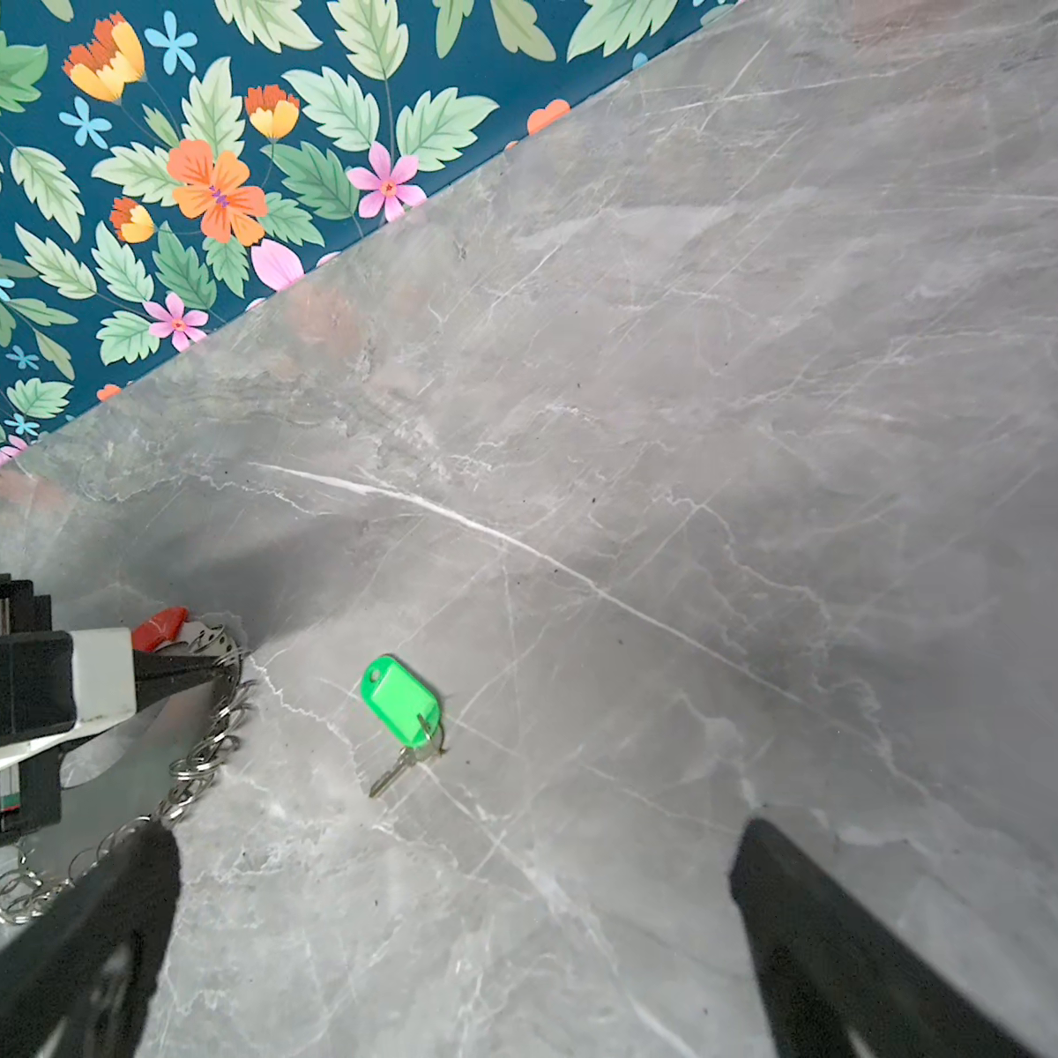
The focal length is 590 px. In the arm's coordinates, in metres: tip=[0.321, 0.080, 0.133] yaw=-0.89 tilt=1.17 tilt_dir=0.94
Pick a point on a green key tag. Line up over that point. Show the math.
Green key tag: pixel (406, 707)
Going straight down, the gripper lands at: (655, 903)
Offset right in the picture: about -0.088 m
Offset up in the picture: about 0.070 m
Picture right, in the arm's axes = (cos(yaw), sin(yaw)) = (cos(-0.89), sin(-0.89)) = (0.629, -0.777)
Picture up, in the arm's axes = (-sin(yaw), cos(yaw)) = (0.777, 0.629)
Move = offset right * picture right + offset up * picture up = -0.088 * (0.629, -0.777) + 0.070 * (0.777, 0.629) = (-0.001, 0.112) m
Target = tip + move = (0.321, 0.080) + (-0.001, 0.112) = (0.320, 0.192) m
Length of the move = sqrt((-0.001)^2 + 0.112^2) = 0.112 m
Lined up before moving (within 0.02 m)? 0.112 >= 0.02, so no
